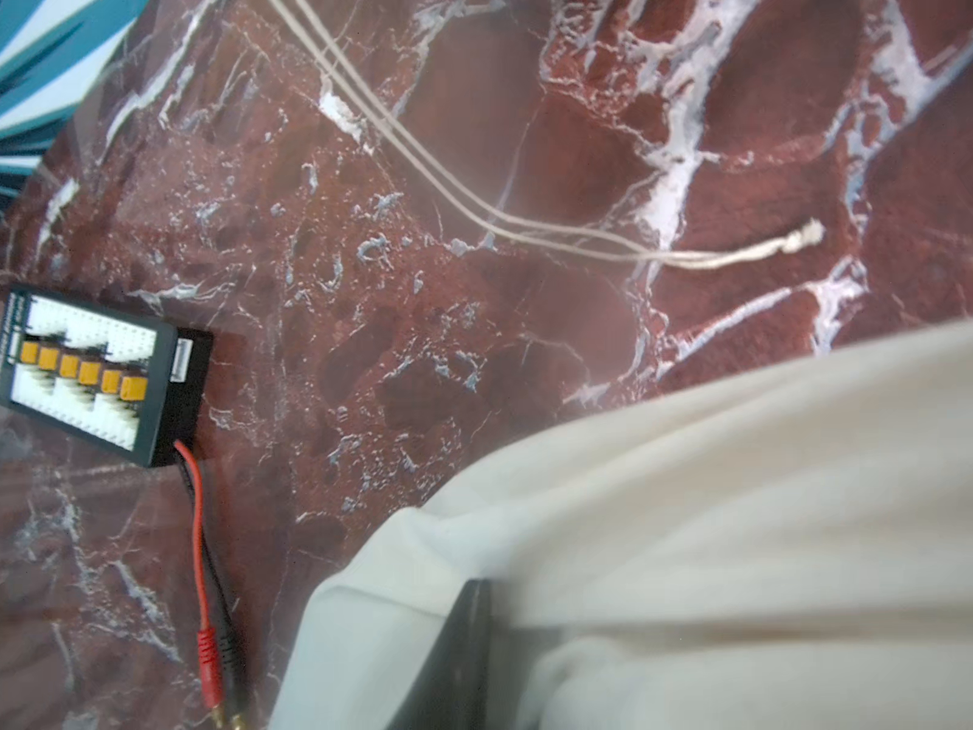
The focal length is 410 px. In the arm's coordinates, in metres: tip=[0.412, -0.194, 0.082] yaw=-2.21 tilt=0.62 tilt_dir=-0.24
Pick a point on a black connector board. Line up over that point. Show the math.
Black connector board: at (100, 371)
Where the gripper would land: (575, 516)
Gap right in the image: about -0.247 m
Gap up in the image: about 0.059 m
Image right, in the arm's axes = (cos(yaw), sin(yaw)) = (cos(-2.21), sin(-2.21)) = (-0.597, -0.803)
Image up, in the arm's axes = (-sin(yaw), cos(yaw)) = (0.803, -0.597)
Move = gap right * image right + gap up * image up = -0.247 * (-0.597, -0.803) + 0.059 * (0.803, -0.597) = (0.195, 0.163) m
Target = tip + move = (0.412, -0.194) + (0.195, 0.163) = (0.607, -0.031) m
Length of the move = sqrt(0.195^2 + 0.163^2) = 0.254 m
Lined up already (within 0.02 m)? 0.254 >= 0.02, so no
